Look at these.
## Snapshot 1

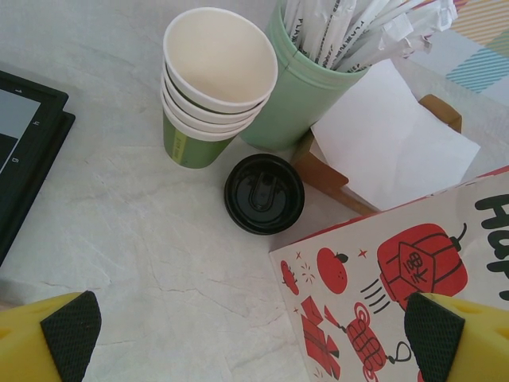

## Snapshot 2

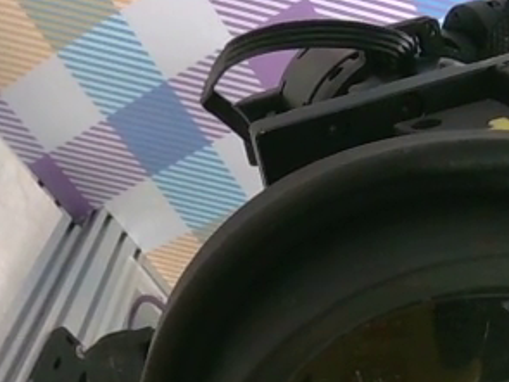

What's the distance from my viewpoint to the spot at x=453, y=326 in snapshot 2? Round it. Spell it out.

eight centimetres

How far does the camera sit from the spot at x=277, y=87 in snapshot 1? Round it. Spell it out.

thirty centimetres

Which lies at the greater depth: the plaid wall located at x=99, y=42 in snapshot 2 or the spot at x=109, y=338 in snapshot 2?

the plaid wall located at x=99, y=42 in snapshot 2

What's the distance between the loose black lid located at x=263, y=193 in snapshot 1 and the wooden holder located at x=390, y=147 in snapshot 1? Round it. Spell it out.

nineteen centimetres

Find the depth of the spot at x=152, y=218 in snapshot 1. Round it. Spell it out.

thirty-three centimetres

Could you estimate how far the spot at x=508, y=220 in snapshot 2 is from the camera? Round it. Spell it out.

eight centimetres

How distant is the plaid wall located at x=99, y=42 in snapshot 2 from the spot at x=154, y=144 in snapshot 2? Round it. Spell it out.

thirteen centimetres

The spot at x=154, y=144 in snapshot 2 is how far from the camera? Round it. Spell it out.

eighty centimetres

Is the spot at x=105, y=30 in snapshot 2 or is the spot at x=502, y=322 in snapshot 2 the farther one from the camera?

the spot at x=105, y=30 in snapshot 2

